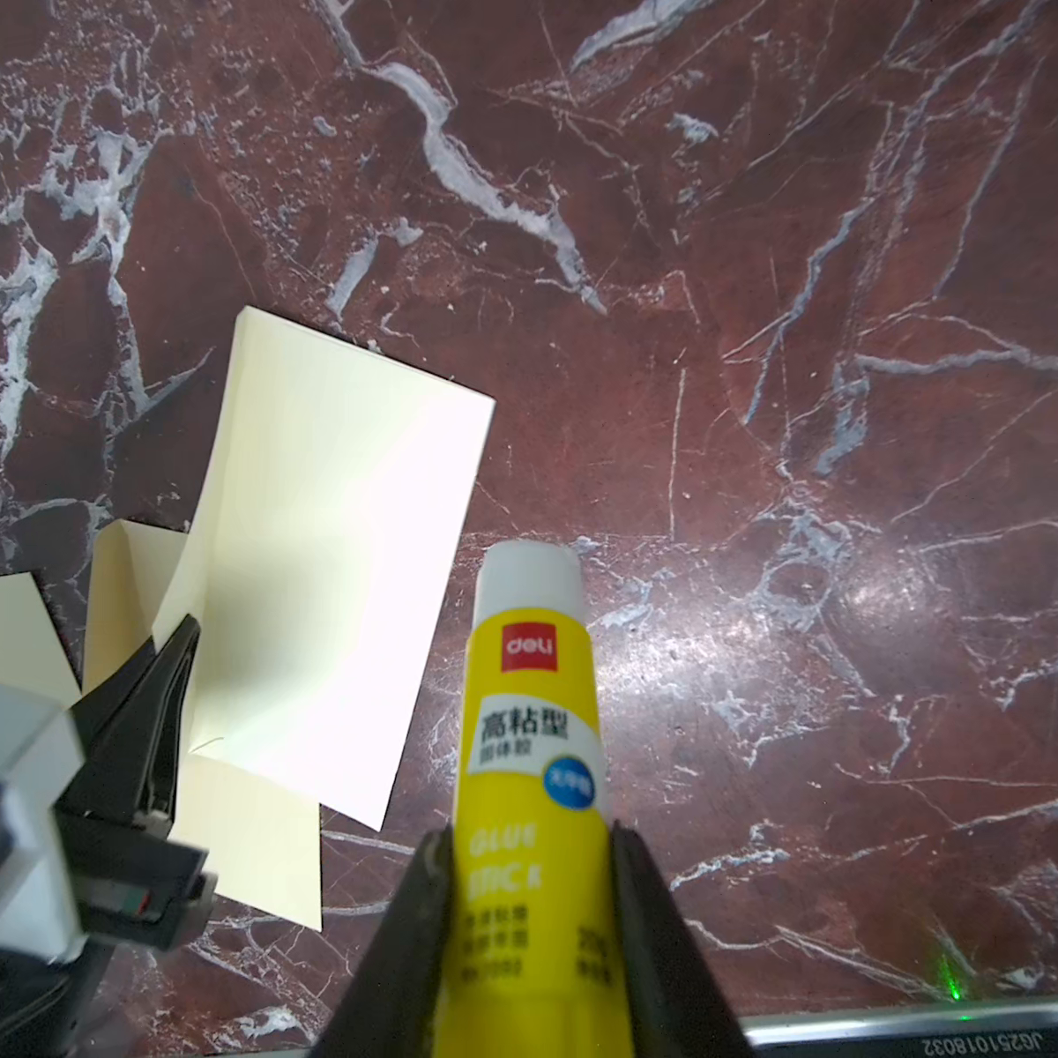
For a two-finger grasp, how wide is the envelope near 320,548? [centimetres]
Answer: 12.7 centimetres
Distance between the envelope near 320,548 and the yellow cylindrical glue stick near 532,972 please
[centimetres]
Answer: 23.2 centimetres
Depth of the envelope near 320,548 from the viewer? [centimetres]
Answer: 27.6 centimetres
